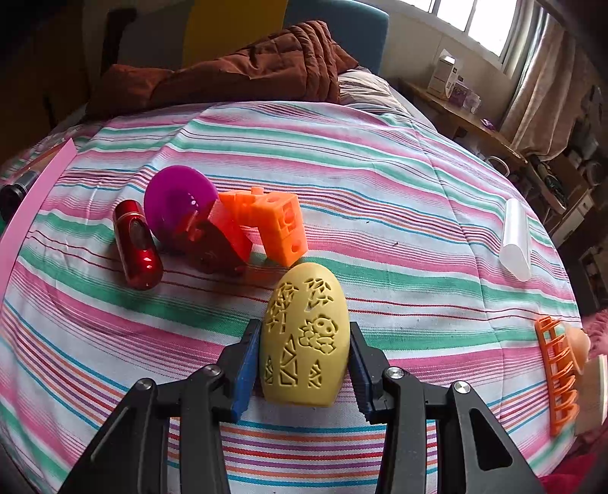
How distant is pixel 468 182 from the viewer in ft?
0.871

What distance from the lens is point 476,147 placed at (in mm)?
631

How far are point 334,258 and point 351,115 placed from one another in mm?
274

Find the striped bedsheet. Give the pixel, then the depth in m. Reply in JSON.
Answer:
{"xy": [380, 182], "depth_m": 0.213}

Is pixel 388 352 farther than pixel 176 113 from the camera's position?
No

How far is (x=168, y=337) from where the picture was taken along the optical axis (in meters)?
0.107

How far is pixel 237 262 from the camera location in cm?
12.2

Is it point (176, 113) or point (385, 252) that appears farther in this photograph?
point (176, 113)

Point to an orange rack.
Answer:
[557, 372]

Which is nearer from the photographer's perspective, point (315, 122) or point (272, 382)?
point (272, 382)

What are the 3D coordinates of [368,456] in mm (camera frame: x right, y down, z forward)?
(33, 96, 84)

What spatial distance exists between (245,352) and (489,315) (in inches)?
7.24

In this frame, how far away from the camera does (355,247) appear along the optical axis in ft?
0.530

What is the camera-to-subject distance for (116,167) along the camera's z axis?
17.9 centimetres

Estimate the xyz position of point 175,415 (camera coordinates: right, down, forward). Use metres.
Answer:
(-0.045, 0.053, 0.061)

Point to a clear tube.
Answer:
(515, 239)

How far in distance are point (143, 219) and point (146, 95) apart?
314mm

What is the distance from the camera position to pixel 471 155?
1.112 ft

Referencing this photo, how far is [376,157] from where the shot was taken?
241 mm

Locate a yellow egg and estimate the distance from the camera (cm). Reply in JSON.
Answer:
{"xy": [306, 338], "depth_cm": 9.4}

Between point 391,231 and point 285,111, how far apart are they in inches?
9.01
